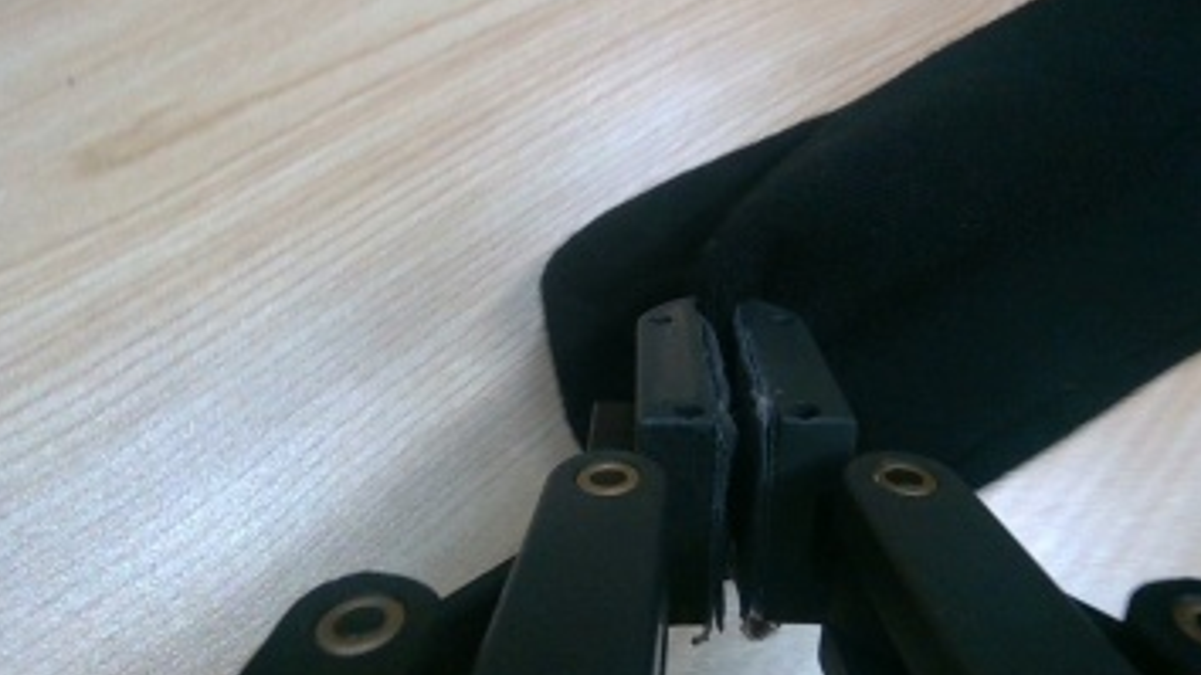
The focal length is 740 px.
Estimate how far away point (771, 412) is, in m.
0.079
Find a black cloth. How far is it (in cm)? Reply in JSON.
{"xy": [1080, 195], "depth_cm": 14.9}
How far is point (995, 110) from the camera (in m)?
0.153
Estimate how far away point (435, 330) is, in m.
0.131
